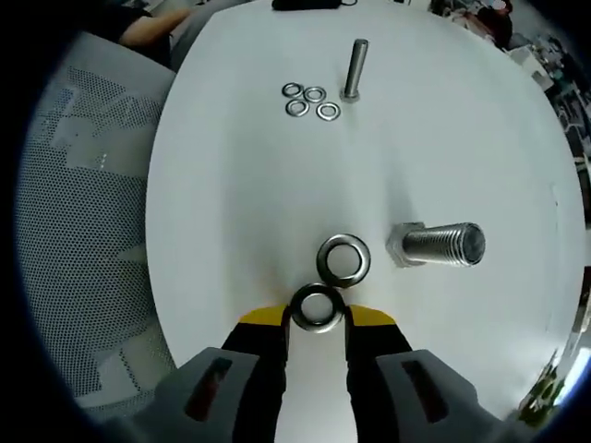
farther-by pixel (259,93) vs the washer at (318,307) ... 2.2 centimeters.
depth to the small washers at (315,94) ... 13.5 centimeters.
Distance (the small washers at (315,94), pixel (295,275)) ... 13.8 centimeters.
pixel (288,257) distance from lens ... 12.0 centimeters.
pixel (348,181) z distance from camera ... 12.4 centimeters.
